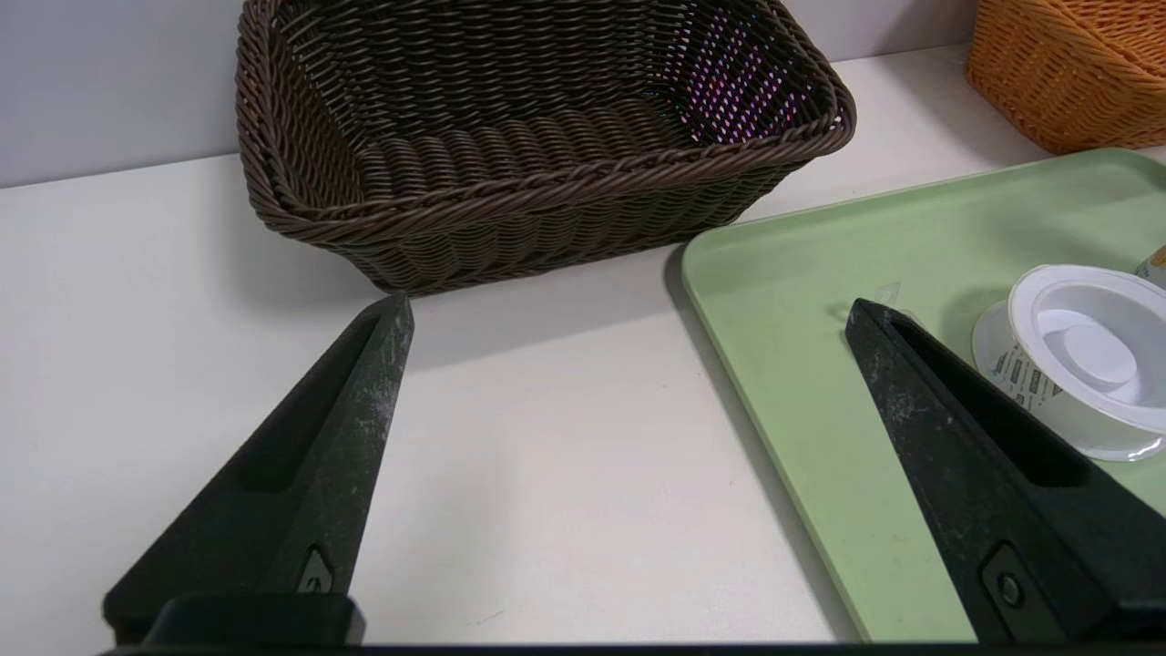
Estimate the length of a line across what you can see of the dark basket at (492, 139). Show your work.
True size ~ 28.4 cm
Opposite edges: (240, 146), (842, 146)
Apparent size = 842 - 240 = 602 px
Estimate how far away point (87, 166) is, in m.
0.391
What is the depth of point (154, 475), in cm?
28.0
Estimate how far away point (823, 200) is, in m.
0.407
